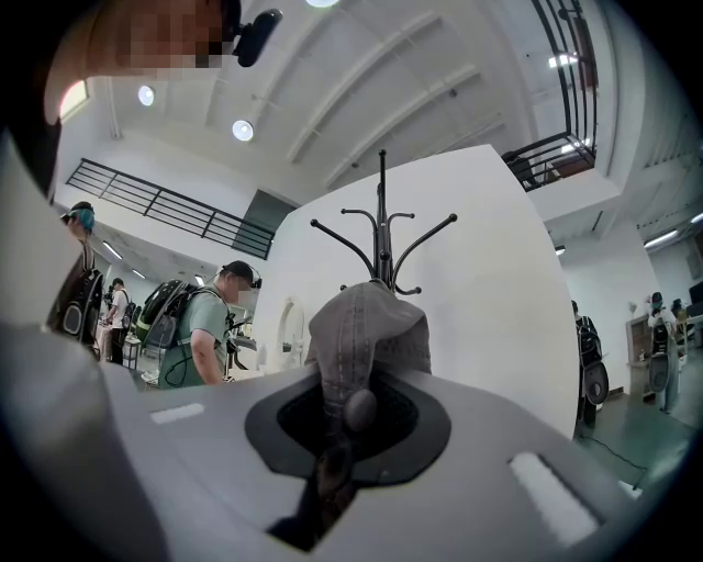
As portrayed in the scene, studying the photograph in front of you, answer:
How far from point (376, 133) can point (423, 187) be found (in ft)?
15.55

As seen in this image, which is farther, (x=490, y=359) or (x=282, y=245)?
(x=282, y=245)

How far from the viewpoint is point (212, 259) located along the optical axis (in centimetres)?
308.0

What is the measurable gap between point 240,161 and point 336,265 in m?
5.62

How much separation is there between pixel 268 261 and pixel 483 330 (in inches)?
155.17

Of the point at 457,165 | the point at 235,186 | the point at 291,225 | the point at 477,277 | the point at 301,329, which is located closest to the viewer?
the point at 477,277

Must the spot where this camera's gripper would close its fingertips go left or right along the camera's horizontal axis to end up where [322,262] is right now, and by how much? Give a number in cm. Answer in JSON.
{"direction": "left", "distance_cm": 25.6}

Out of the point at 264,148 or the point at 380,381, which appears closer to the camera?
the point at 380,381

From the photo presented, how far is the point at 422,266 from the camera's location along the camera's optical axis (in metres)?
0.67

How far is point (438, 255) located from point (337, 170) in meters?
5.84

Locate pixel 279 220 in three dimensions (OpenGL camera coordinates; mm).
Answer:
(-2268, 1818, -4704)

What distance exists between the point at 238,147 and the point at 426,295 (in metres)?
6.59

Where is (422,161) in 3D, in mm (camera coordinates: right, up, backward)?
(422, 716, -846)

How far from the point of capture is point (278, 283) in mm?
2237

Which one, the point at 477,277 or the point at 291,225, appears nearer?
the point at 477,277

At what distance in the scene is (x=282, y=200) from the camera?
502.6cm

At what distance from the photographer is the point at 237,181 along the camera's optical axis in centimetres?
391.0

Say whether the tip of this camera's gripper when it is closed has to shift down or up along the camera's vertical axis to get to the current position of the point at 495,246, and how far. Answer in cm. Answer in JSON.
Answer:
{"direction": "up", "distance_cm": 16.4}

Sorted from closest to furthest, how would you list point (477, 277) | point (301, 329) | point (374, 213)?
point (477, 277) < point (374, 213) < point (301, 329)

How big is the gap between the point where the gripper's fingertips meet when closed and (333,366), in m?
0.03

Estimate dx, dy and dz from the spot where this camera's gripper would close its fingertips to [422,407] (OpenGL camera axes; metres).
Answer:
(0.036, -0.002, 0.050)

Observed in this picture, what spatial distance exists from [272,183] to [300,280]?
4867 millimetres

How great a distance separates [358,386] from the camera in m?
0.08

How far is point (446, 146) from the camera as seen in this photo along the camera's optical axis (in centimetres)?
372.9

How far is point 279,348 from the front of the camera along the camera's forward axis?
1.55 m

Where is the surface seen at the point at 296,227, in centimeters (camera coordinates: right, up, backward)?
(-92.3, 82.8, -253.3)

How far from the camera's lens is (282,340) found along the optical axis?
1590 mm
